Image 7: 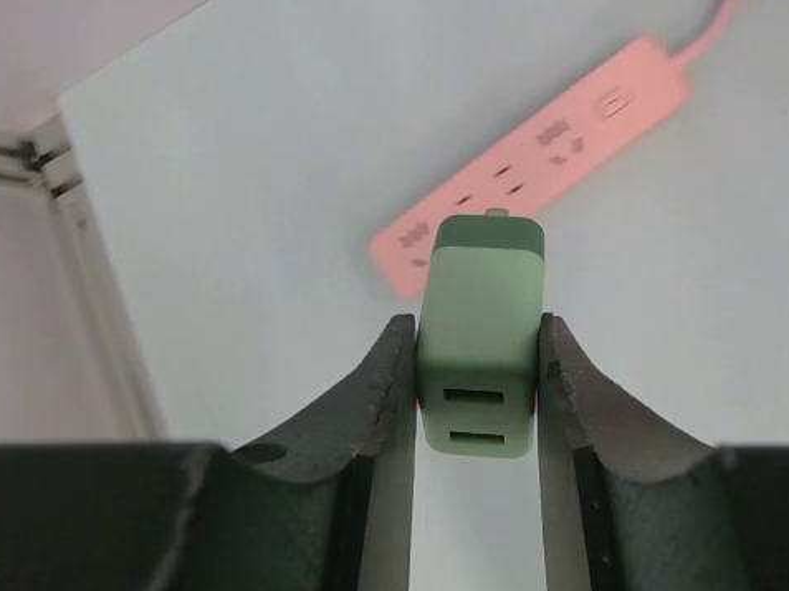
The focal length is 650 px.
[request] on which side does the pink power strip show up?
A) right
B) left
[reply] A)
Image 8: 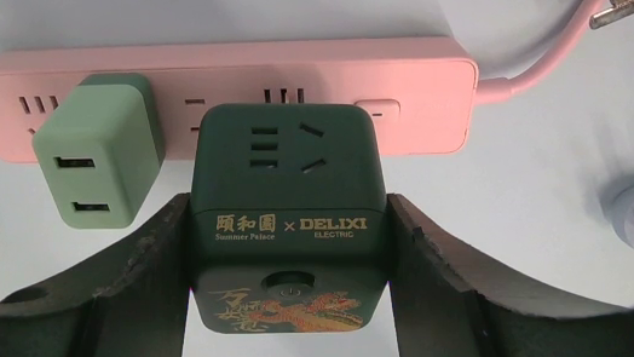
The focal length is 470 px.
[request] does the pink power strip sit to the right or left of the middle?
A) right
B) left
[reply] A)
